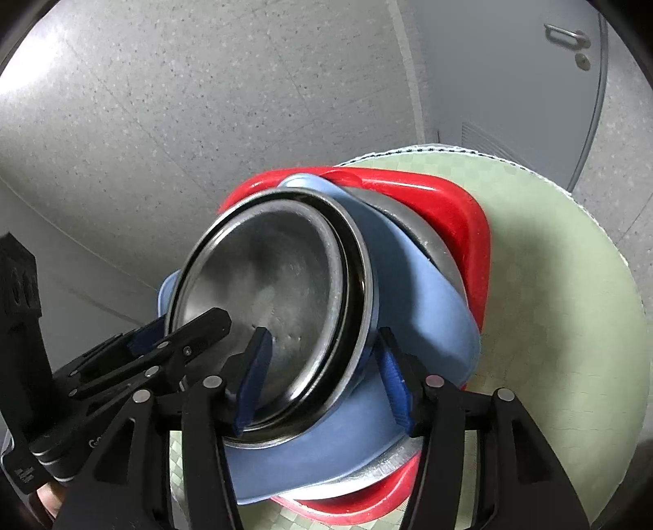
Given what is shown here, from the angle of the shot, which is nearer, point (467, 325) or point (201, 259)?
point (467, 325)

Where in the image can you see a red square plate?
(444, 204)

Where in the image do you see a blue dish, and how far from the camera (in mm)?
(411, 285), 106 mm

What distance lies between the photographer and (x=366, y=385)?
99 mm

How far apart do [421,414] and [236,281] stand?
0.12 meters

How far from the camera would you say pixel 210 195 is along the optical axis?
109.3 cm

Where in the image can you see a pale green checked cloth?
(563, 310)

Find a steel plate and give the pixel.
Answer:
(432,240)

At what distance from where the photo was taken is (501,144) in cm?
76.5

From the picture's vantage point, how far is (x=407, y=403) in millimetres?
70

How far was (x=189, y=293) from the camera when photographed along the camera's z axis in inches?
5.72

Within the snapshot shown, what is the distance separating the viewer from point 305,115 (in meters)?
0.97

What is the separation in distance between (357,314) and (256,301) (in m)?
0.07

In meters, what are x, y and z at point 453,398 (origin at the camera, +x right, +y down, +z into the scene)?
(0.041, 0.041, 0.064)

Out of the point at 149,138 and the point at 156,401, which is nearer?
the point at 156,401

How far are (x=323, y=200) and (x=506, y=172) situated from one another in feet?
0.67

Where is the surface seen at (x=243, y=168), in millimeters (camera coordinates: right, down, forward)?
(-371, -477, 1062)

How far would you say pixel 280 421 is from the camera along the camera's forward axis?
0.09 m

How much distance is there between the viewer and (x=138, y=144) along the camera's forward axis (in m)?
0.73

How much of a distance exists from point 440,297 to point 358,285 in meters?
0.04

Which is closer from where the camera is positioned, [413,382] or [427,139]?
[413,382]
